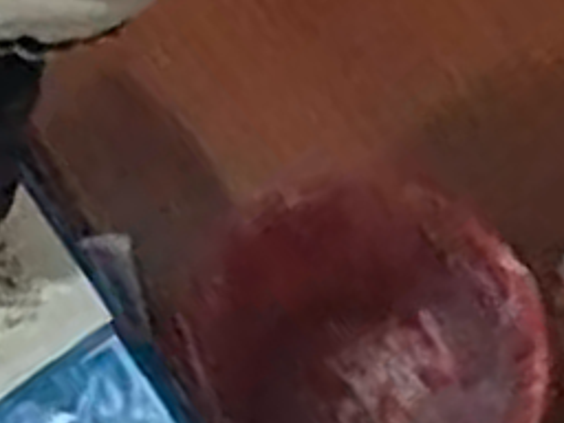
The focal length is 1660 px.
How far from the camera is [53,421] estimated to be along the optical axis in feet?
2.365

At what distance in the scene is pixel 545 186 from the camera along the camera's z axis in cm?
141.3

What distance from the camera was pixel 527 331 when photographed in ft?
3.491

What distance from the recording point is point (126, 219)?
107.9 cm

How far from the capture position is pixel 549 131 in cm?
141.1

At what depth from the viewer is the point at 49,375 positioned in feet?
2.386

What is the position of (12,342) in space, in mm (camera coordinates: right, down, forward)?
(-120, 58, 731)

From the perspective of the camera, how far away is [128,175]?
1.079 meters

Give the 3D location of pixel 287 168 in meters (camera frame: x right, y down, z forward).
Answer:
(0.003, -0.029, 1.132)

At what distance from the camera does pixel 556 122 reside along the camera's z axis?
4.635ft

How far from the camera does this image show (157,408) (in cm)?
72.0
